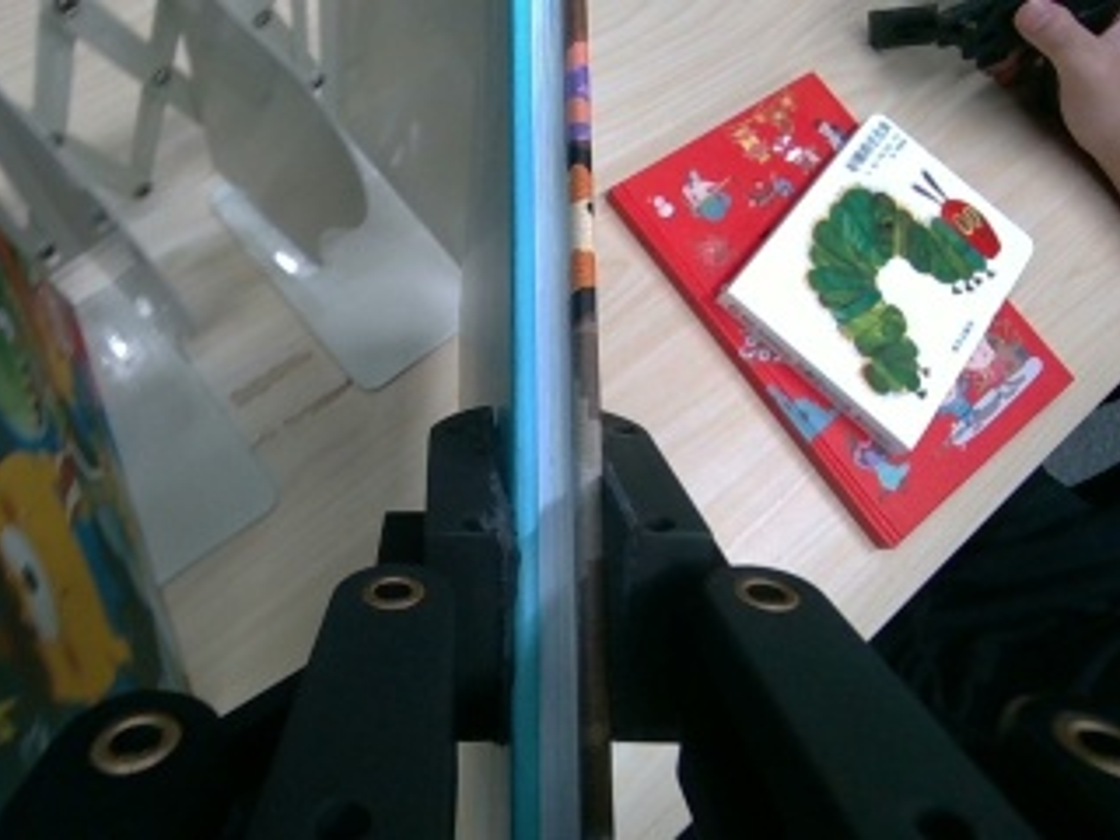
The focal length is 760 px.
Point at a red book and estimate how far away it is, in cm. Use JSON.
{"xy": [705, 201], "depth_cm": 43.5}
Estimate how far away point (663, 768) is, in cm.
35.1
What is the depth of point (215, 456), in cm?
35.7
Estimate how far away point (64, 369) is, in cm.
31.4
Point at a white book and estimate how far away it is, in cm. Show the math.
Location: (876, 285)
Edge pixels: (797, 208), (969, 351)
Span in the image = √((969 − 797)² + (351 − 208)²) = 224 px
Actual span ≈ 12.4 cm
Depth = focal length × actual span / span in the image = 760 × 12.4 / 224 = 42.1 cm
